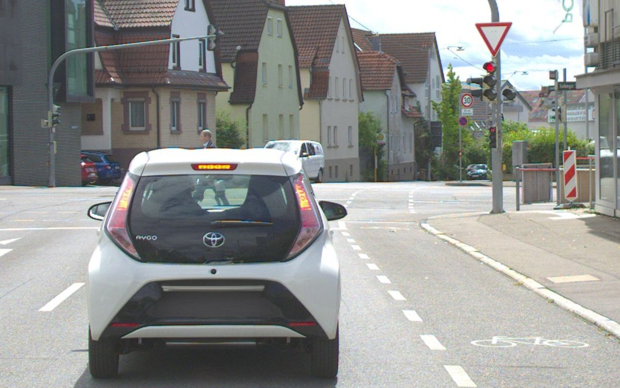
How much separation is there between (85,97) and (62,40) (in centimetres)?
255

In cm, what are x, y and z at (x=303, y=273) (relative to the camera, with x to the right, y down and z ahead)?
(-4, 47, 1061)

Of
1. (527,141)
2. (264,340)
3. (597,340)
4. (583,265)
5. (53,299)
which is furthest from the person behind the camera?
(527,141)

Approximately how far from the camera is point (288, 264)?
10655 millimetres

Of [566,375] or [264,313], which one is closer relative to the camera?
[264,313]

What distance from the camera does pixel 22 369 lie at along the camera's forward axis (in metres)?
11.9

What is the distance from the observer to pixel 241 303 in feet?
35.2

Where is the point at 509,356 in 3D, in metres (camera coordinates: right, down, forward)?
(1.47, 1.19, 12.93)

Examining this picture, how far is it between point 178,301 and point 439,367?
8.62 ft

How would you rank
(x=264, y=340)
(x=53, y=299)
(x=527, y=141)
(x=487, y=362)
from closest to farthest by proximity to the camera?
(x=264, y=340) → (x=487, y=362) → (x=53, y=299) → (x=527, y=141)

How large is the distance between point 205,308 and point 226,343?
29 centimetres

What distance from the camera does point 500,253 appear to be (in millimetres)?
24662

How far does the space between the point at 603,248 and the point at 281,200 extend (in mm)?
14450

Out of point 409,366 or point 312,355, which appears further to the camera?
point 409,366

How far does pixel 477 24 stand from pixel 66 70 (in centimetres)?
3388

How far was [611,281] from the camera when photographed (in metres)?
19.0

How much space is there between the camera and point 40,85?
69.9 metres

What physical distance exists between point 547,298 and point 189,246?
26.4 feet

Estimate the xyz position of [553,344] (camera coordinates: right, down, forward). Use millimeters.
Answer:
(1907, 1166, 13728)

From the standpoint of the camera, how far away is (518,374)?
1196cm

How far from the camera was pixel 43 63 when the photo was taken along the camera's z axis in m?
70.3

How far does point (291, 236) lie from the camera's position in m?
10.7

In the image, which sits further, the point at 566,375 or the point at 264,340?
the point at 566,375
